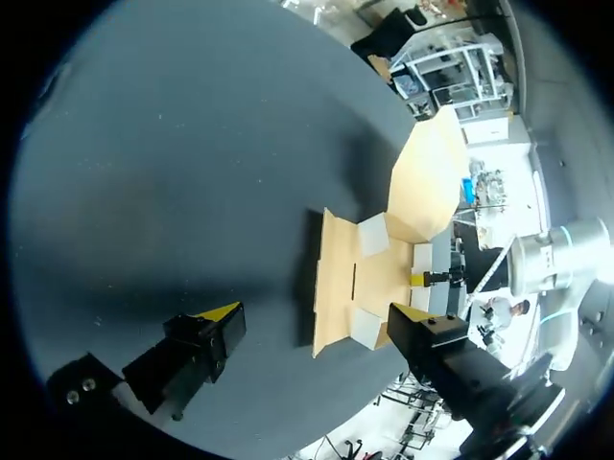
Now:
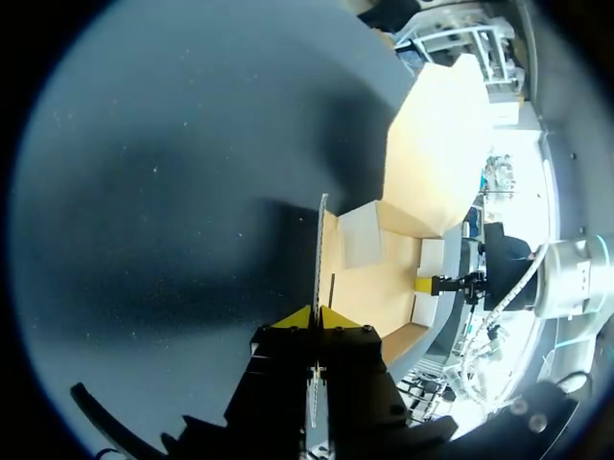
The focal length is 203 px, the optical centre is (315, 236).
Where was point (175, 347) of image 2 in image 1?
[257, 302]
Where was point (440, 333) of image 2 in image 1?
hidden
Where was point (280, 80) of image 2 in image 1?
[321, 125]
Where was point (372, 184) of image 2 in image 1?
[380, 200]
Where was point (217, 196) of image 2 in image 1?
[293, 200]
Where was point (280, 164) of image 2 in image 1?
[326, 184]
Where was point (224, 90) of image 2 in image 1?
[292, 131]
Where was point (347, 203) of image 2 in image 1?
[363, 214]
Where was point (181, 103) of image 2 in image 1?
[268, 136]
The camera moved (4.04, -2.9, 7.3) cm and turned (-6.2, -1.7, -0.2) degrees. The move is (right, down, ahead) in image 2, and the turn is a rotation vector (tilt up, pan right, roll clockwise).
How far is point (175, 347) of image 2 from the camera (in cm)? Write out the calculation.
In image 1: (257, 302)
Lens distortion: too large to triangulate
Depth ~ 8.4 cm
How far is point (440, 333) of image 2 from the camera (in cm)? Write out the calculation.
In image 1: hidden, so can't triangulate
Depth ~ 97.5 cm
